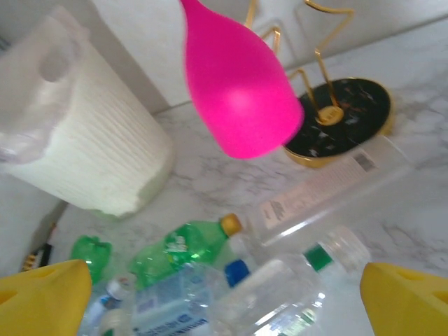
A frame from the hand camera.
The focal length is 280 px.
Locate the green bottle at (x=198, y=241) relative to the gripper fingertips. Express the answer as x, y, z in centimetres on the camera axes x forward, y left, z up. (24.3, 3.2, -5.1)
